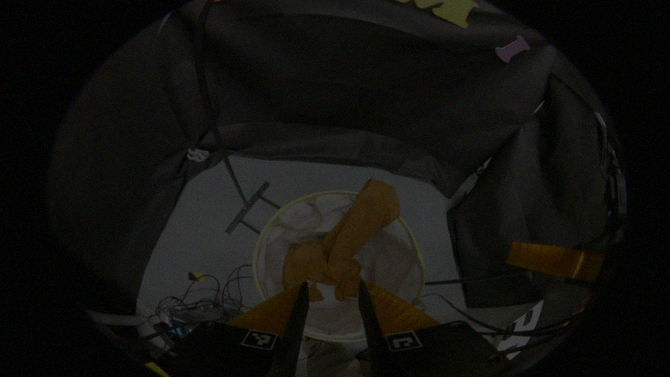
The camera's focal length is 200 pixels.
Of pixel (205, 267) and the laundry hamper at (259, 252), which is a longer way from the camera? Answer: pixel (205, 267)
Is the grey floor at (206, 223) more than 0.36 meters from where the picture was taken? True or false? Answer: true
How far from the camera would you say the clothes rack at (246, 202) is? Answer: 0.762 meters
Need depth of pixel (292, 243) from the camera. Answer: 0.527 meters
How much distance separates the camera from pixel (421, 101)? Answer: 0.660 meters
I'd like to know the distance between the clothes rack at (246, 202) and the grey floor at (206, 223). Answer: 0.238 meters
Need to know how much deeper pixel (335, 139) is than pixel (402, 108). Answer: 0.195 meters
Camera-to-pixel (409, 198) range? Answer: 1.032 meters
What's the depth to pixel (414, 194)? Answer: 1.059 meters
